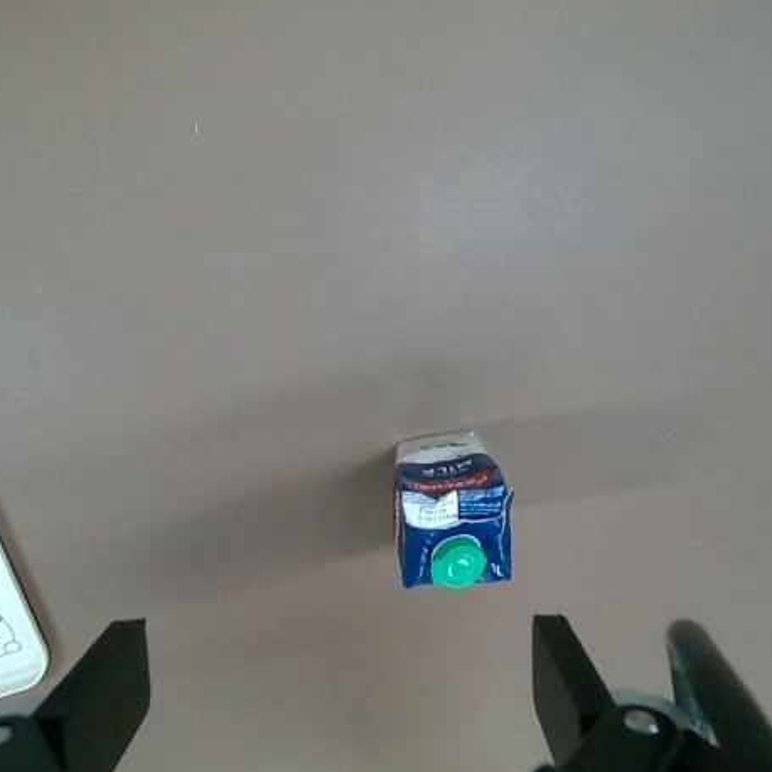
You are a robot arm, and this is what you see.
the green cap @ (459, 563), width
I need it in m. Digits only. 0.034
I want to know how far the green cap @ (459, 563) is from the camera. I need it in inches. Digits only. 15.8
